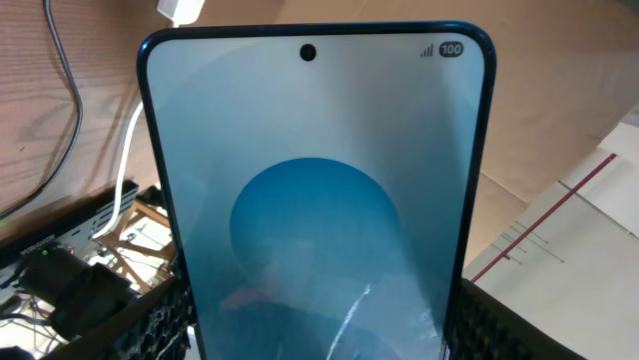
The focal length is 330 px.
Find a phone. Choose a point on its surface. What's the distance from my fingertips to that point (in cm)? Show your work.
Where the fingertips would meet: pixel (318, 295), depth: about 9.5 cm
Phone: pixel (318, 120), depth: about 7.5 cm
Forward = object depth - fingertip depth = 7.5 - 9.5 = -2.0 cm
Right of the fingertips: about 0.0 cm
Down from the fingertips: about -4.7 cm
Total distance = sqrt(forward^2 + right^2 + down^2) = sqrt((-2.0)^2 + 0.0^2 + (-4.7)^2) = 5.1 cm
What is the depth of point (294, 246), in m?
0.09
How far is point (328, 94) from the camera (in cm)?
7.3
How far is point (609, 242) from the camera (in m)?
2.97
